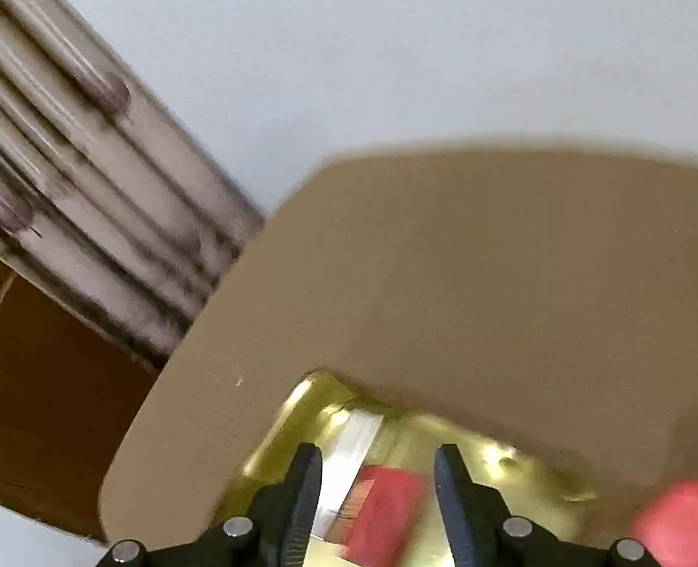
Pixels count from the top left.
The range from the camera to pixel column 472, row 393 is 22.9 centimetres.
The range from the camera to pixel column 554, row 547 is 5.7 centimetres.
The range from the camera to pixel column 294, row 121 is 58.8 centimetres.
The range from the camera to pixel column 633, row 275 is 21.6 centimetres.
